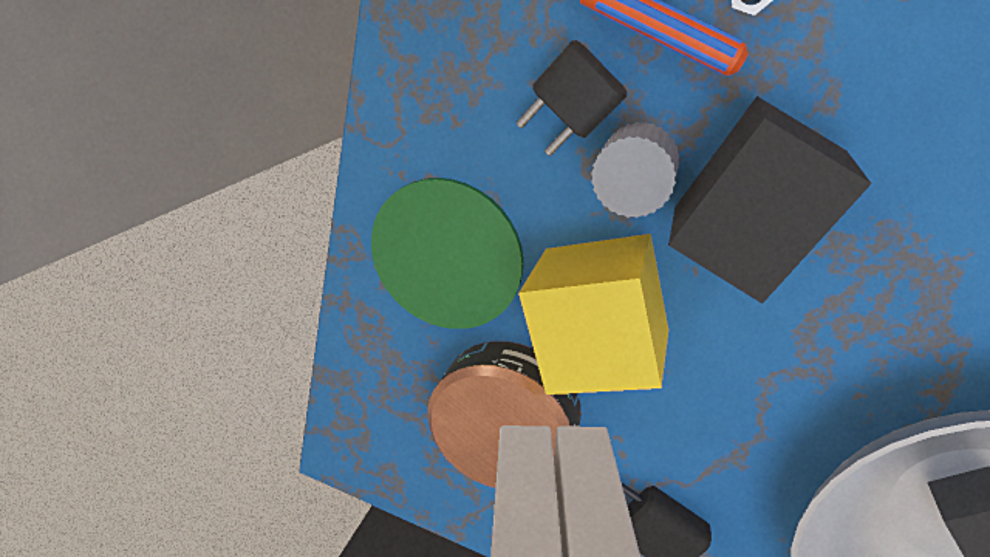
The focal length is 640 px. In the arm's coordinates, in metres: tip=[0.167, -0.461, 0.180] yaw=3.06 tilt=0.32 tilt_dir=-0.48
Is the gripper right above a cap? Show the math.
Cap: pixel (636, 169)
Where the gripper would land: (648, 172)
Error right in the image ≈ -0.005 m
Error up in the image ≈ 0.001 m
Image right, in the arm's axes = (cos(yaw), sin(yaw)) = (cos(3.06), sin(3.06)) = (-0.997, 0.082)
Image up, in the arm's axes = (-sin(yaw), cos(yaw)) = (-0.082, -0.997)
Move = error right × image right + error up × image up = -0.005 × (-0.997, 0.082) + 0.001 × (-0.082, -0.997) = (0.005, -0.001) m
New position = tip + move = (0.167, -0.461) + (0.005, -0.001) = (0.172, -0.462) m
Distance to move = √(0.005² + (-0.001)²) = 0.005 m
Lined up (within 0.02 m)? 0.005 < 0.02, so yes
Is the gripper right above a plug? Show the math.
Plug: pixel (576, 93)
Where the gripper would land: (648, 172)
Error right in the image ≈ -0.036 m
Error up in the image ≈ 0.028 m
Image right, in the arm's axes = (cos(yaw), sin(yaw)) = (cos(3.06), sin(3.06)) = (-0.997, 0.082)
Image up, in the arm's axes = (-sin(yaw), cos(yaw)) = (-0.082, -0.997)
Move = error right × image right + error up × image up = -0.036 × (-0.997, 0.082) + 0.028 × (-0.082, -0.997) = (0.034, -0.031) m
New position = tip + move = (0.167, -0.461) + (0.034, -0.031) = (0.201, -0.492) m
Distance to move = √(0.034² + (-0.031)²) = 0.046 m
Lined up (within 0.02 m)? 0.046 ≥ 0.02, so no
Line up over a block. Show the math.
Block: pixel (764, 200)
Where the gripper would land: (648, 172)
Error right in the image ≈ 0.046 m
Error up in the image ≈ -0.001 m
Image right, in the arm's axes = (cos(yaw), sin(yaw)) = (cos(3.06), sin(3.06)) = (-0.997, 0.082)
Image up, in the arm's axes = (-sin(yaw), cos(yaw)) = (-0.082, -0.997)
Move = error right × image right + error up × image up = 0.046 × (-0.997, 0.082) + (-0.001) × (-0.082, -0.997) = (-0.046, 0.005) m
New position = tip + move = (0.167, -0.461) + (-0.046, 0.005) = (0.121, -0.456) m
Distance to move = √((-0.046)² + 0.005²) = 0.046 m
Lined up before the move (within 0.02 m)? 0.046 ≥ 0.02, so no
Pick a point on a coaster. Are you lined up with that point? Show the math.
Coaster: pixel (447, 252)
Where the gripper would land: (648, 172)
Error right in the image ≈ -0.104 m
Error up in the image ≈ -0.064 m
Image right, in the arm's axes = (cos(yaw), sin(yaw)) = (cos(3.06), sin(3.06)) = (-0.997, 0.082)
Image up, in the arm's axes = (-sin(yaw), cos(yaw)) = (-0.082, -0.997)
Move = error right × image right + error up × image up = -0.104 × (-0.997, 0.082) + (-0.064) × (-0.082, -0.997) = (0.109, 0.055) m
New position = tip + move = (0.167, -0.461) + (0.109, 0.055) = (0.276, -0.406) m
Distance to move = √(0.109² + 0.055²) = 0.122 m
Lined up (within 0.02 m)? 0.122 ≥ 0.02, so no
